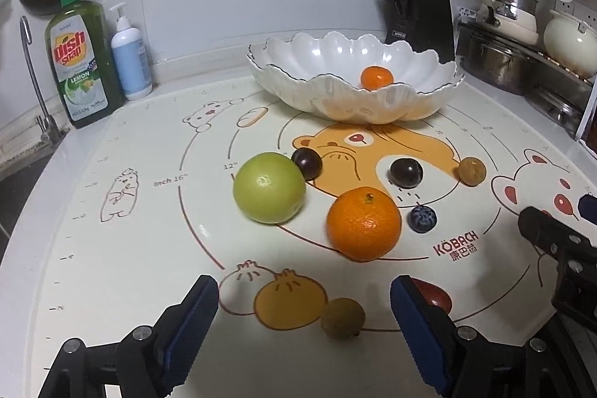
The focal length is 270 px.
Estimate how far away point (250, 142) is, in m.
0.272
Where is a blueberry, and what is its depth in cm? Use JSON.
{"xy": [421, 218], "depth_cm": 17.9}
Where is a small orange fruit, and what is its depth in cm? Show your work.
Pixel: (363, 218)
Opposite edges: (330, 241), (397, 207)
Size in the image = sqrt((397 - 330)^2 + (241 - 207)^2) = 75 px
Real size ≈ 4.5 cm
Depth = focal length * real size / size in the image = 270 * 4.5 / 75 = 16.2 cm
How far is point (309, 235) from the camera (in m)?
0.187
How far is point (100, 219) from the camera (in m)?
0.195
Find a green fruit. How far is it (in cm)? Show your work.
Pixel: (269, 184)
Opposite edges: (244, 163), (295, 214)
Size in the image = sqrt((295 - 244)^2 + (214 - 163)^2) = 72 px
Real size ≈ 4.6 cm
Depth = focal length * real size / size in the image = 270 * 4.6 / 72 = 17.2 cm
